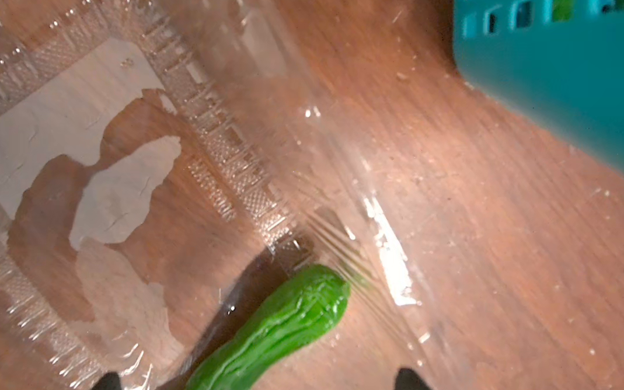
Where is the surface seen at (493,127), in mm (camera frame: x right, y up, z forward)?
(68, 25, 156)

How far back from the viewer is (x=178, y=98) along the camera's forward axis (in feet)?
0.407

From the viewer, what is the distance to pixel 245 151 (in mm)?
135

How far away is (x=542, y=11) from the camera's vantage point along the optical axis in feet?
0.305

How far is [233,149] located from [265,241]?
0.114 feet

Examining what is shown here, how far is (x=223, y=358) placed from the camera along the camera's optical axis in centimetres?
14.7

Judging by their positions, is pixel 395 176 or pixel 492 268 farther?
pixel 492 268

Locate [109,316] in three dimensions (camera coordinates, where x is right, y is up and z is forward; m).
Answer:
(-0.074, -0.041, 0.140)

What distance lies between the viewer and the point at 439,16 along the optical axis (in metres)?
0.139

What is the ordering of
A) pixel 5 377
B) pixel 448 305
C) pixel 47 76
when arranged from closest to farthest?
pixel 47 76 → pixel 5 377 → pixel 448 305

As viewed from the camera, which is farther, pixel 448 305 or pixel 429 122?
pixel 448 305

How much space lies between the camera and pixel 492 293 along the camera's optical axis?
179 mm

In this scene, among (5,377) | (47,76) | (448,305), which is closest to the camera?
(47,76)

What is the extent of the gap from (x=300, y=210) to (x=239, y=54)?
0.186ft

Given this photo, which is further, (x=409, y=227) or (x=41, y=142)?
(x=409, y=227)

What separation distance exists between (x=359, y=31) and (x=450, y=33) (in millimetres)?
34

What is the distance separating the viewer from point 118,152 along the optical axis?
0.124 meters

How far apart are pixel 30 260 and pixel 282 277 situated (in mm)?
89

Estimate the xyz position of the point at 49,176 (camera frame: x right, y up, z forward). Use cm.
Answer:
(-8.7, 0.6, 12.1)

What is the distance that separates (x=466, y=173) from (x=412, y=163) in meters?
0.023

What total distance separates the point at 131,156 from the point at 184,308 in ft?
0.187

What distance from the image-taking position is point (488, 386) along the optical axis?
193mm

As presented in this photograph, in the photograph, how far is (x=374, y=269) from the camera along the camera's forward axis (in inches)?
6.34
